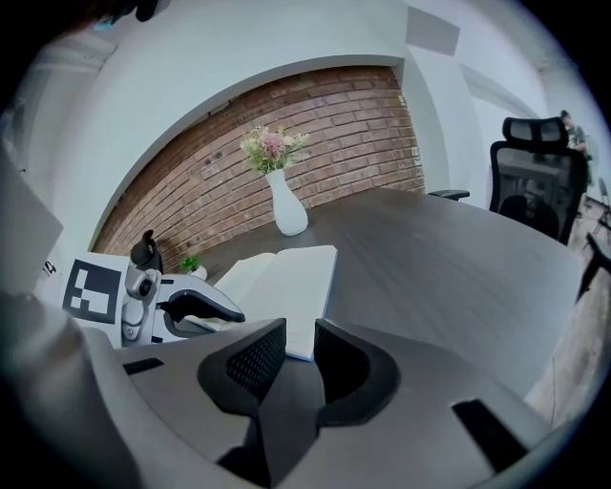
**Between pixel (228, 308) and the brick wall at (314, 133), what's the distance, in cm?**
79.6

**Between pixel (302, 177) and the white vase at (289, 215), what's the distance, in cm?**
36.7

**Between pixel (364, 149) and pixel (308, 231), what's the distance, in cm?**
58.8

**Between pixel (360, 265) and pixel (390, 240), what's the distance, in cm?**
9.1

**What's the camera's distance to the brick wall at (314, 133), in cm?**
59.9

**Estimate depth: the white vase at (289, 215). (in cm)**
43.6

